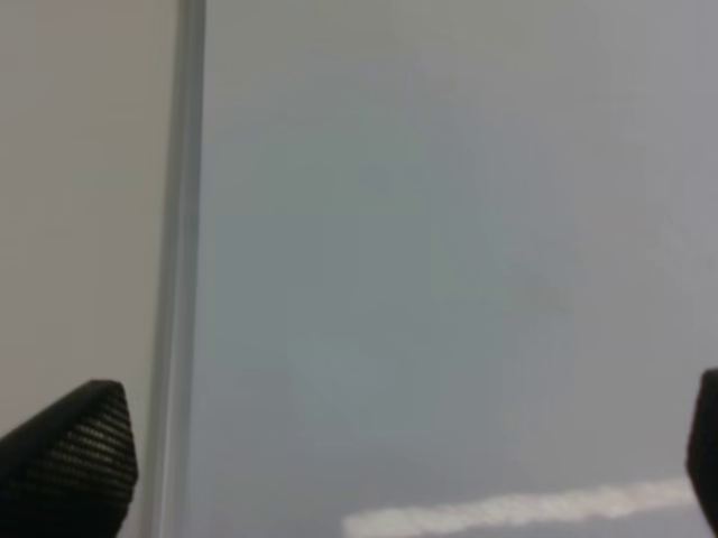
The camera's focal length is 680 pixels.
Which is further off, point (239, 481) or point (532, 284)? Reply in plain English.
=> Probably point (532, 284).
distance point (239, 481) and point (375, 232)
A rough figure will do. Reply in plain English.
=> ~0.18 m
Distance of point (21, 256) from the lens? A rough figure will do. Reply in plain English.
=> Roughly 0.43 m from the viewpoint.
